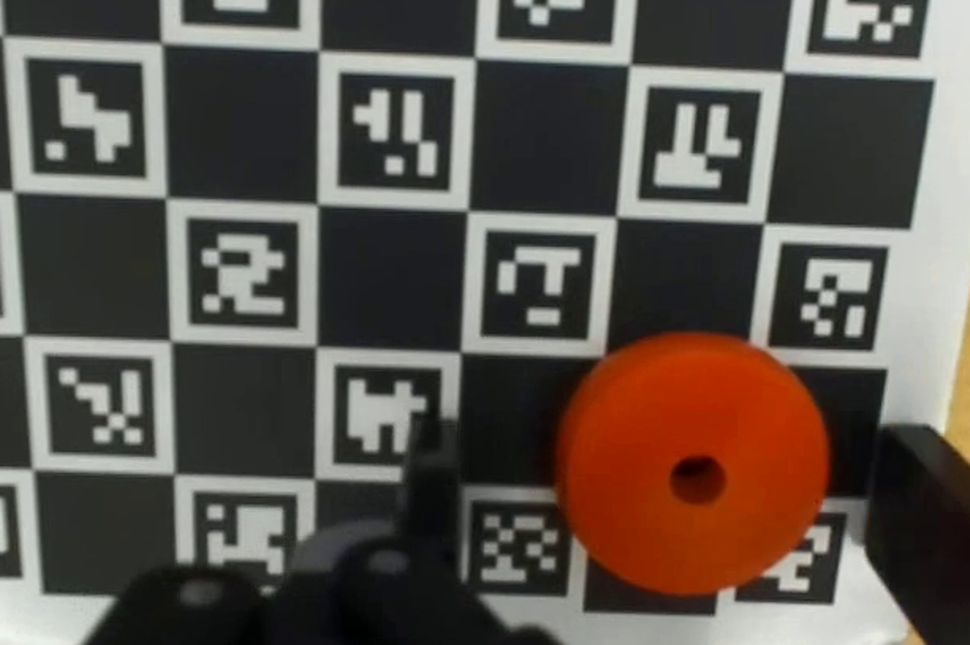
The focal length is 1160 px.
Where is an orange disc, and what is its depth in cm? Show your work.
Pixel: (698, 399)
Edge pixels: (554, 464), (829, 464)
Apparent size = 829 - 554 = 275 px
Actual size ≈ 3.7 cm
Distance from the camera = focal length · actual size / apparent size = 1160 · 3.7 / 275 = 15.6 cm
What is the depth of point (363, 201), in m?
0.15
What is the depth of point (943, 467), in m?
0.15
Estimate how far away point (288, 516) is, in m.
0.17
